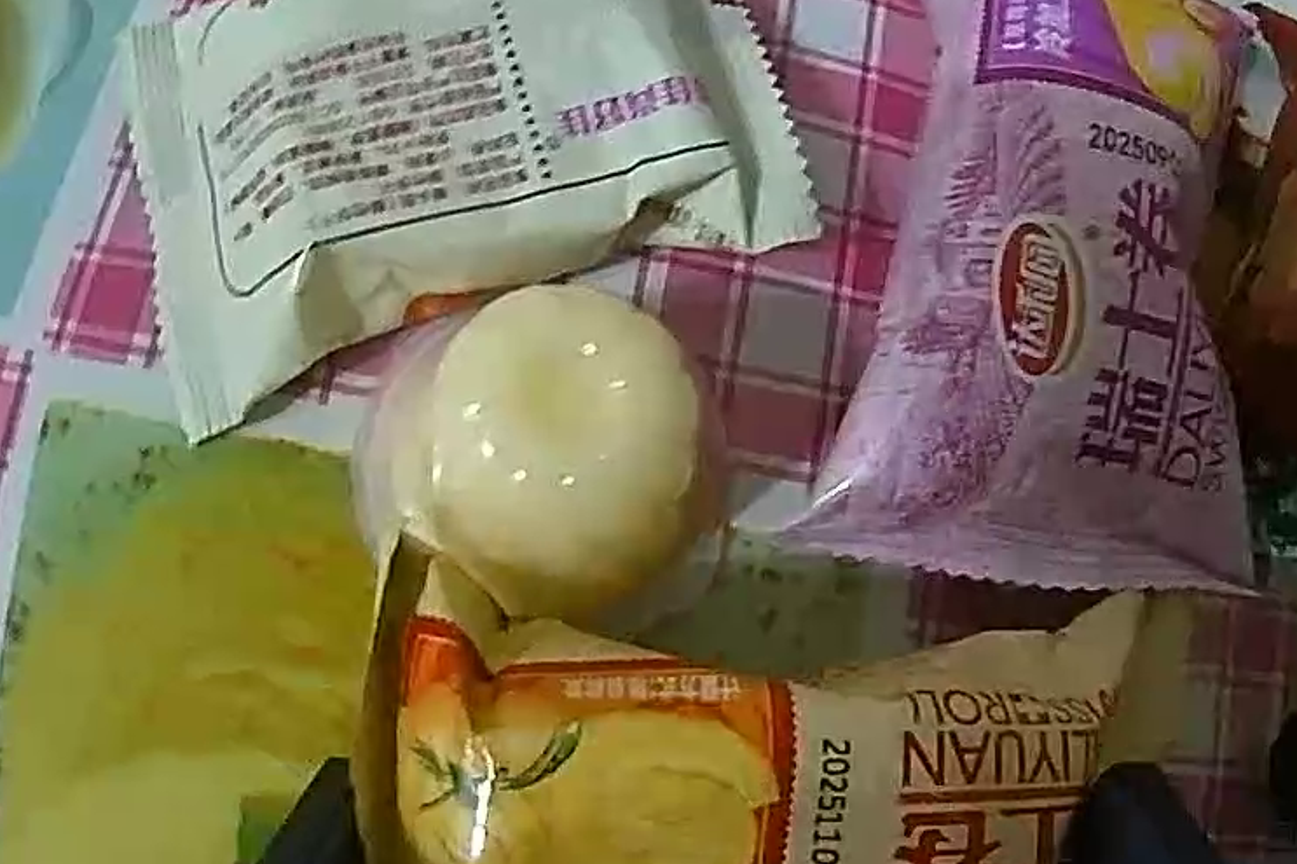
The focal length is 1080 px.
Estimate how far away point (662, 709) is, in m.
0.099
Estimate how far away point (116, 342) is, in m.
0.123
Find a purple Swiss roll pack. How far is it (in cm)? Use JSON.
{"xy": [1036, 274], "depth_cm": 11.5}
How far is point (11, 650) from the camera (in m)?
0.114
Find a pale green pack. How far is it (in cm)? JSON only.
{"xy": [459, 152], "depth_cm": 12.1}
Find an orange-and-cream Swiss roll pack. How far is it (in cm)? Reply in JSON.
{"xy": [739, 850], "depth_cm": 9.8}
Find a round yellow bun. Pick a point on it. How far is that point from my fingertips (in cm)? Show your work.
Where the fingertips would meet: pixel (728, 773), depth: about 13.1 cm
Round yellow bun: pixel (564, 458), depth: about 10.0 cm
Forward = object depth - fingertip depth = 10.0 - 13.1 = -3.1 cm
Right of the fingertips: about -1.5 cm
Down from the fingertips: about -3.8 cm
Total distance = sqrt(forward^2 + right^2 + down^2) = sqrt((-3.1)^2 + (-1.5)^2 + (-3.8)^2) = 5.1 cm
